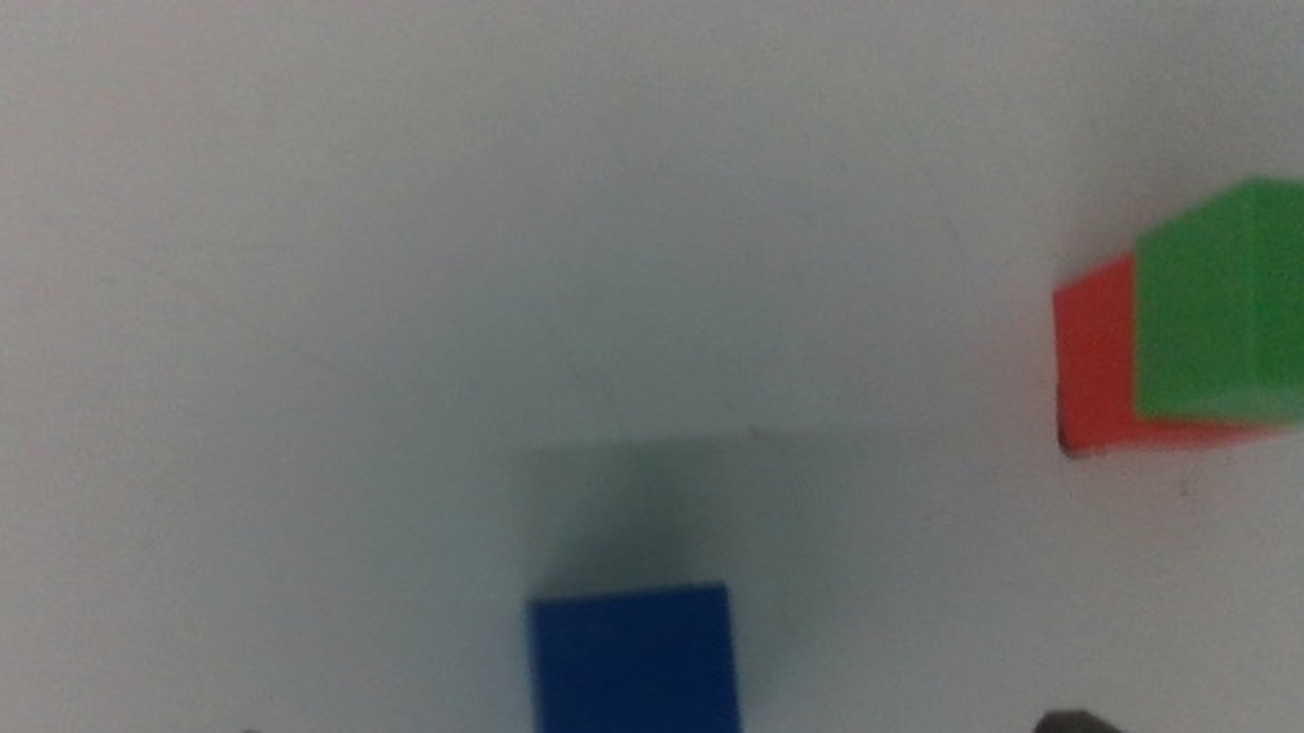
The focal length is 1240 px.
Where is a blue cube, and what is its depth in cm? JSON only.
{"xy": [640, 687], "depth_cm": 30.2}
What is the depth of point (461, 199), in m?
0.359
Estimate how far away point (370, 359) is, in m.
0.353
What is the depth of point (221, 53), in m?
0.356
